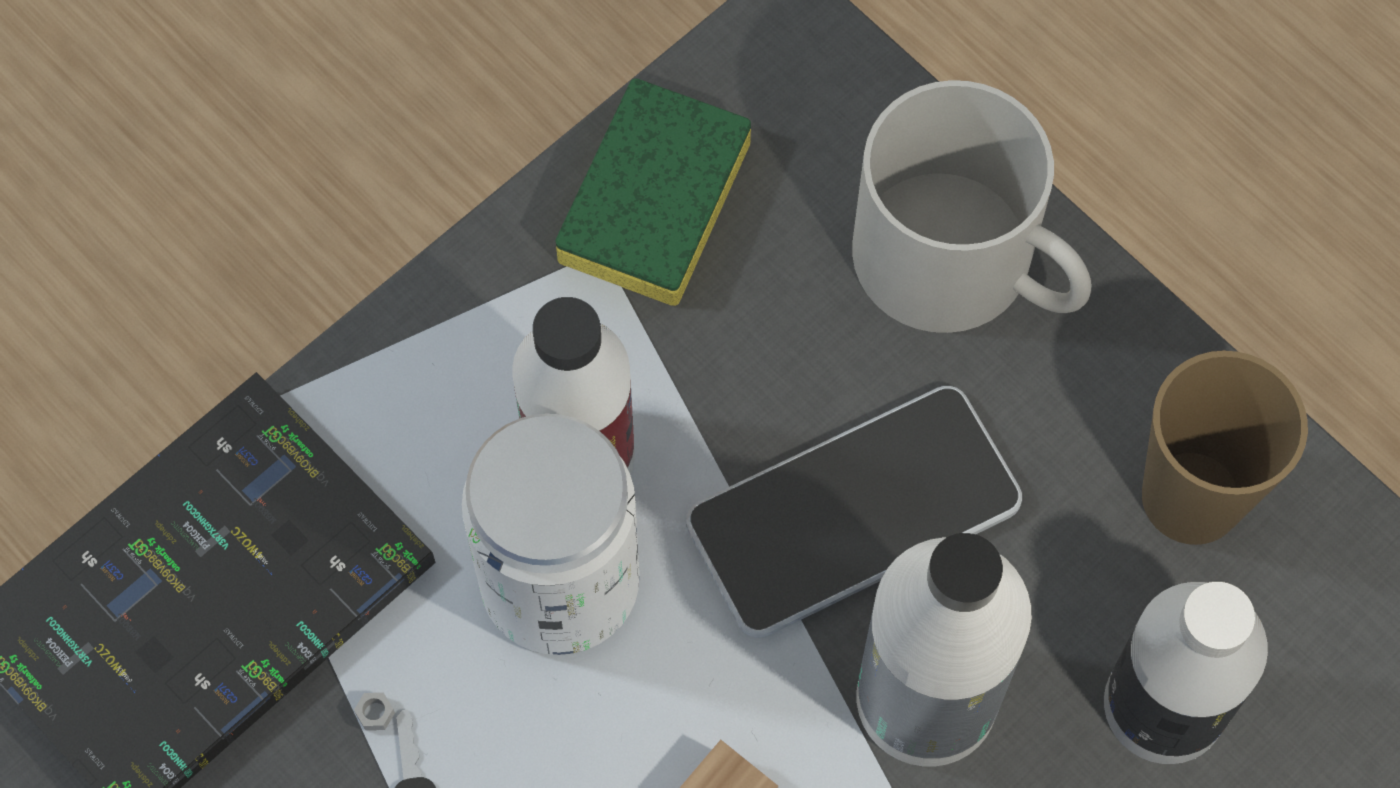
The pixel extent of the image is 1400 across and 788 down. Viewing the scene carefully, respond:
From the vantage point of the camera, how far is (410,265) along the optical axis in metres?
1.348

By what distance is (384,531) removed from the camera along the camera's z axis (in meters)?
1.276

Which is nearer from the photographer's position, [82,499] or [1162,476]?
[1162,476]

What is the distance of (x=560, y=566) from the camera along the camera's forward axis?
1153mm

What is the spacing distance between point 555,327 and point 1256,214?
1037 millimetres

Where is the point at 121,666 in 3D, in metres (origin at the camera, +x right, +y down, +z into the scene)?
(-0.272, 0.128, 1.250)

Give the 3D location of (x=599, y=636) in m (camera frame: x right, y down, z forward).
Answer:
(-0.047, 0.115, 1.255)

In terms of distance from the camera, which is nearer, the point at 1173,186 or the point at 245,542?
the point at 245,542

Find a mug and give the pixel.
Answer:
(963, 195)

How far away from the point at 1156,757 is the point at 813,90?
0.390m

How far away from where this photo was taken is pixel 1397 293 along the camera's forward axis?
2.042 metres

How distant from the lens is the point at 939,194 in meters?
1.360

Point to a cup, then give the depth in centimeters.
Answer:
(1219, 443), 129.1 centimeters

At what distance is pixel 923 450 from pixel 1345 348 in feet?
2.694

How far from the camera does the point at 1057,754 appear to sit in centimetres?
125.3

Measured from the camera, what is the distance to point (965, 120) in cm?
130.9

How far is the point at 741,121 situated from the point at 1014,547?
0.846 feet

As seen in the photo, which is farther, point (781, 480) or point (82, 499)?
point (82, 499)

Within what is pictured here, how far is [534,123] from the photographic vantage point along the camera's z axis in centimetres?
209.5
